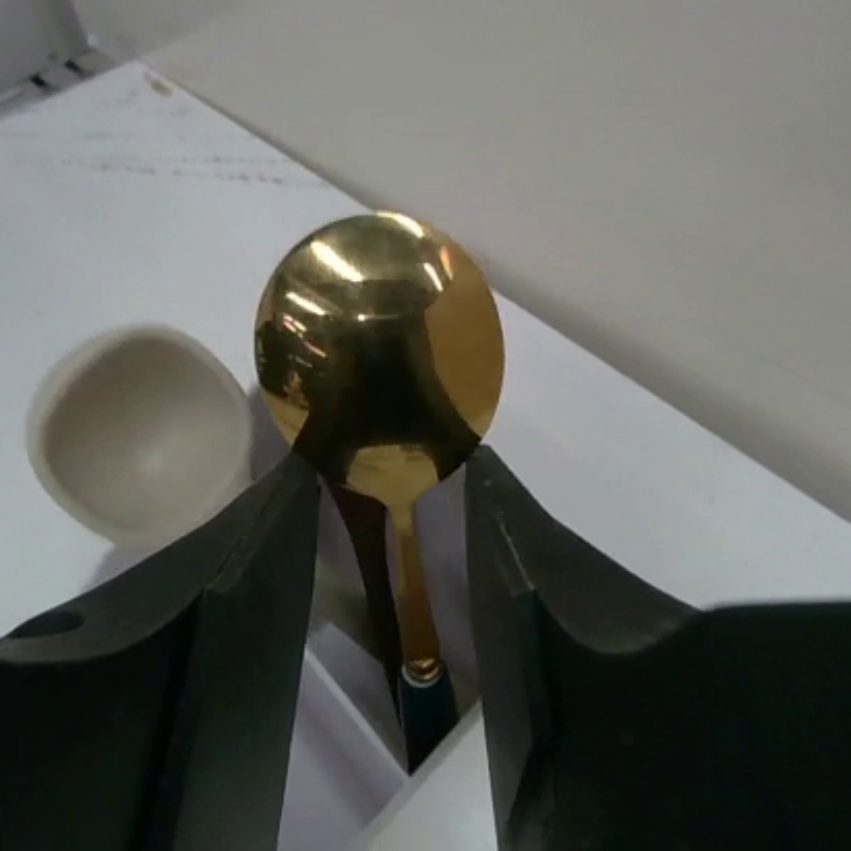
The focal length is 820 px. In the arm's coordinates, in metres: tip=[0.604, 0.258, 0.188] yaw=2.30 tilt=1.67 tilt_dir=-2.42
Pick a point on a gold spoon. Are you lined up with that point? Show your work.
Gold spoon: at (377, 324)
Spot straight below the gripper: (391, 465)
Error right in the image ≈ 0.000 m
Error up in the image ≈ 0.003 m
Image right, in the arm's axes = (cos(yaw), sin(yaw)) = (cos(2.30), sin(2.30)) = (-0.666, 0.746)
Image up, in the arm's axes = (-sin(yaw), cos(yaw)) = (-0.746, -0.666)
Move = error right × image right + error up × image up = 0.000 × (-0.666, 0.746) + 0.003 × (-0.746, -0.666) = (-0.002, -0.002) m
Target = tip + move = (0.604, 0.258) + (-0.002, -0.002) = (0.602, 0.256) m
Length of the move = √((-0.002)² + (-0.002)²) = 0.003 m
Lined up (within 0.02 m)? 0.003 < 0.02, so yes
